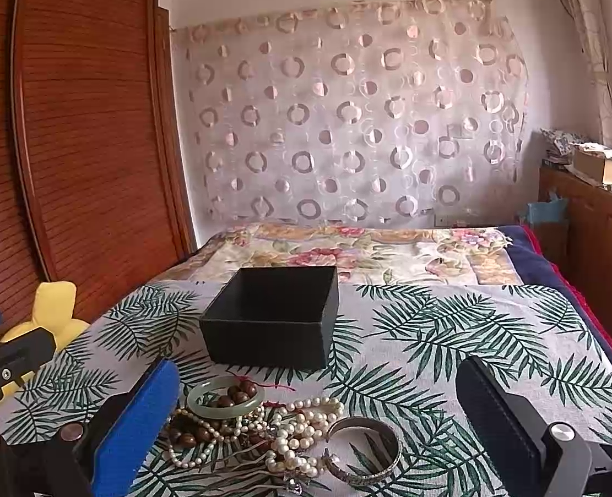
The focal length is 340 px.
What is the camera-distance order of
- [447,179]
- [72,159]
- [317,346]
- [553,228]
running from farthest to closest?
[447,179]
[553,228]
[72,159]
[317,346]

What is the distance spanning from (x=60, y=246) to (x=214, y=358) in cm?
82.6

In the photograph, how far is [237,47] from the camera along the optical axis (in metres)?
1.99

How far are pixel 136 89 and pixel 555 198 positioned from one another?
2210mm

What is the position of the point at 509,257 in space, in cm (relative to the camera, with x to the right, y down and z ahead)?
(77.4, 2.8, 112.6)

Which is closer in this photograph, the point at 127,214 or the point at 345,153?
the point at 127,214

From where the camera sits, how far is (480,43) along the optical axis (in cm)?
163.4

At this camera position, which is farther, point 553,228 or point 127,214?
point 553,228

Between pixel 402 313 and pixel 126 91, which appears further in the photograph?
pixel 126 91

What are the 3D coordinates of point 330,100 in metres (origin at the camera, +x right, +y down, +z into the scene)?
(0.147, -0.943, 2.012)

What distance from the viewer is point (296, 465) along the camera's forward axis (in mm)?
195

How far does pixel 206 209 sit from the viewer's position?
2.46 meters

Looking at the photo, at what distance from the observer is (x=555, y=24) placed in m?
1.42

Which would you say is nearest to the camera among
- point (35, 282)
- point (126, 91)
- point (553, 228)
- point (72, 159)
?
point (35, 282)

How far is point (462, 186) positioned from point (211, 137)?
1731 millimetres

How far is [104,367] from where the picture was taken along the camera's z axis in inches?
13.61

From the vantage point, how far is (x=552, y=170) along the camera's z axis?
1.65 metres

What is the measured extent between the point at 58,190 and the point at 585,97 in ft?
8.94

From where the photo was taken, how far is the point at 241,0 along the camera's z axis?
187.1cm

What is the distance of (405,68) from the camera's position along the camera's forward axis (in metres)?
1.83

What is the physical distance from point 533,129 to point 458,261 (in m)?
1.37

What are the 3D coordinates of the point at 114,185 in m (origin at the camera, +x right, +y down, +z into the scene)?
(-0.696, -0.235, 1.080)

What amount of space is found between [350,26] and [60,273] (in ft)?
6.68
